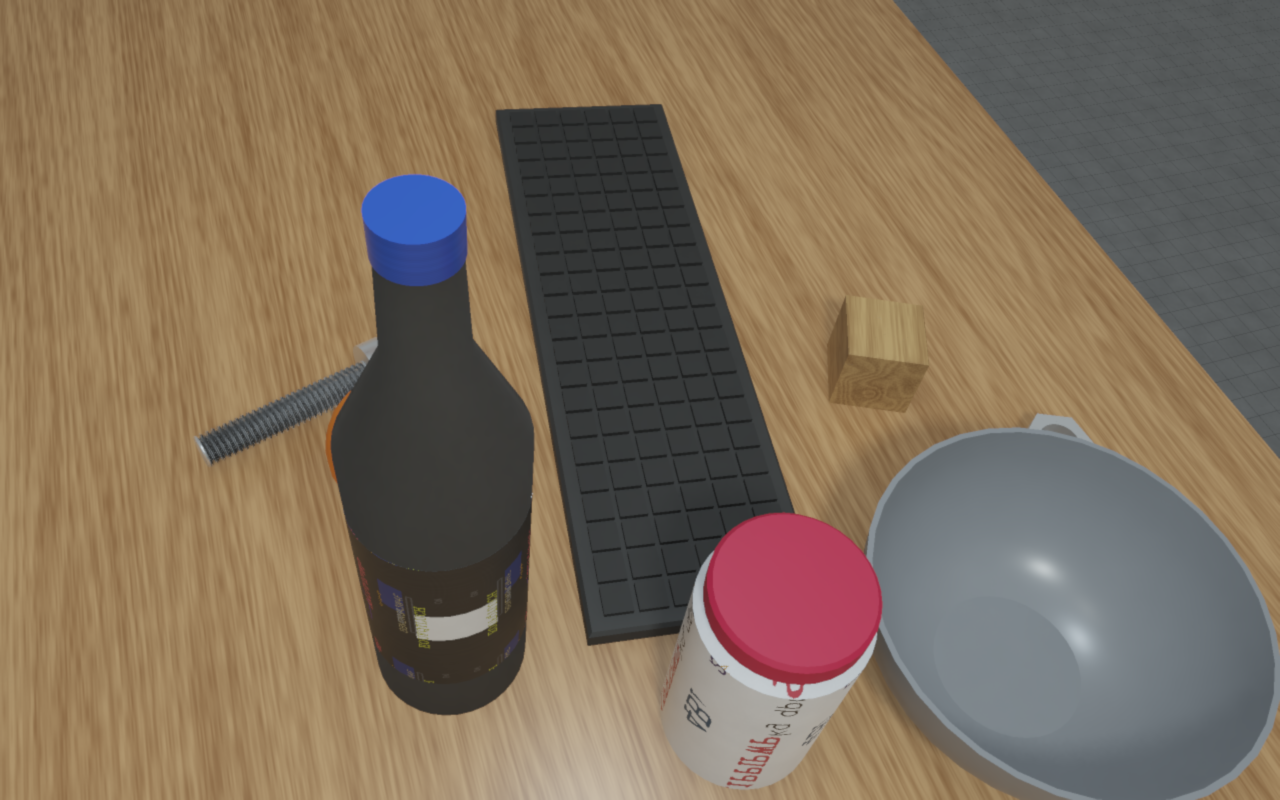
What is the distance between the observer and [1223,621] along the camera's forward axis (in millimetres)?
530

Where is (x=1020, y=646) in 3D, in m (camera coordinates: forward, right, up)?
(0.572, 0.208, -0.135)

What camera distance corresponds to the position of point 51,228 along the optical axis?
68.9 cm

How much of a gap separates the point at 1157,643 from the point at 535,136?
525 mm

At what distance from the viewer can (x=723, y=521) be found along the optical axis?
58.6 cm

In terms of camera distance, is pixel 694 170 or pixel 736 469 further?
pixel 694 170

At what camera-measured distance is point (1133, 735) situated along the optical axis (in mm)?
532

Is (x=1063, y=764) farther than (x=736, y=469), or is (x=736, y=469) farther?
(x=736, y=469)

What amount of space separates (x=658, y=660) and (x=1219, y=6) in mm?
2501

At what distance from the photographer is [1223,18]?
237.0 cm

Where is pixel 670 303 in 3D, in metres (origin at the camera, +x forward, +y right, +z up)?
(0.683, 0.020, 0.063)

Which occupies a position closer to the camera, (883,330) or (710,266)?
(883,330)

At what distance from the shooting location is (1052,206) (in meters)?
0.812

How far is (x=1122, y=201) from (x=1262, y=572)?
4.856ft

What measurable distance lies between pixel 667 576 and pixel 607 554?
0.034 metres

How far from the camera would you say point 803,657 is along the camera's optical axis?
40.6 centimetres

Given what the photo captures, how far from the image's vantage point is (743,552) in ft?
1.418
